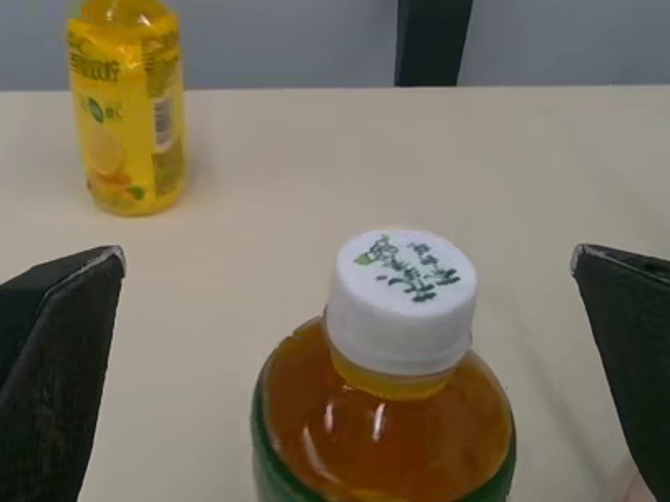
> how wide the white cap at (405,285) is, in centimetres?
3 centimetres
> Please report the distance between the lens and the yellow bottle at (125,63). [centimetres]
34 centimetres
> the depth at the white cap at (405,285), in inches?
5 inches
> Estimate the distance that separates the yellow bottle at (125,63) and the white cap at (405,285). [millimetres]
256 millimetres
